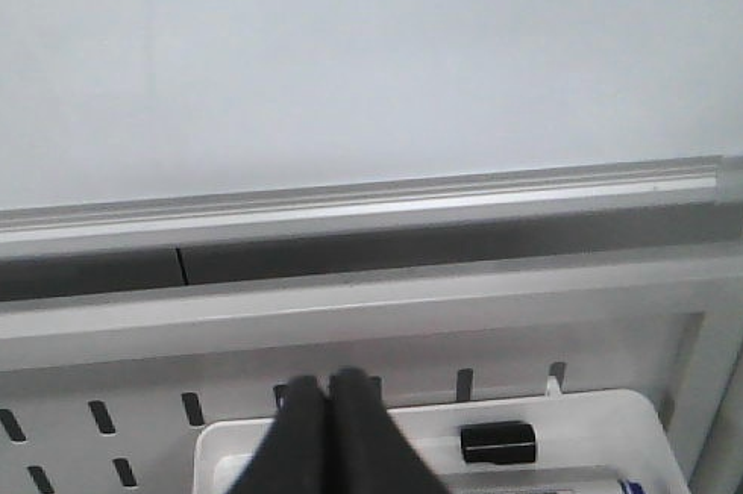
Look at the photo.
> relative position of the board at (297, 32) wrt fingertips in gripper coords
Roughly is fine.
left by 1 cm, up by 4 cm, forward by 15 cm
